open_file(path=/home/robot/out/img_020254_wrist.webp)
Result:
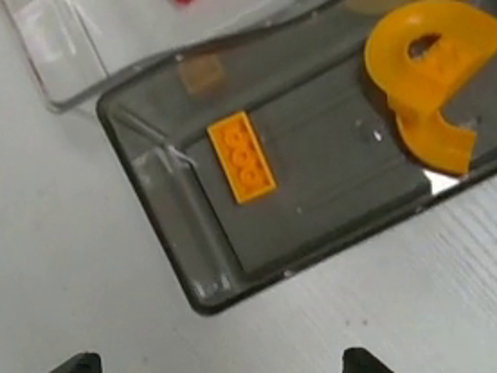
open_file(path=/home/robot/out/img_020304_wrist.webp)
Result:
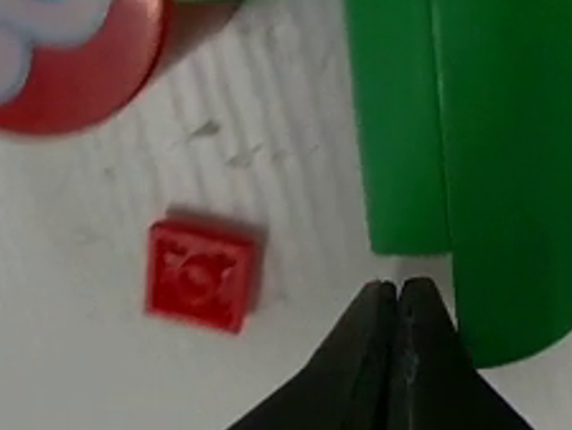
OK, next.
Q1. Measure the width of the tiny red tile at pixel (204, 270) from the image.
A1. 1.7 centimeters

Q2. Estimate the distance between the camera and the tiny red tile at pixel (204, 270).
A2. 15.6 centimeters

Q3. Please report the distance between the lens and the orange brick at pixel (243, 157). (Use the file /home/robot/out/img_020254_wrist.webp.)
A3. 27.8 centimeters

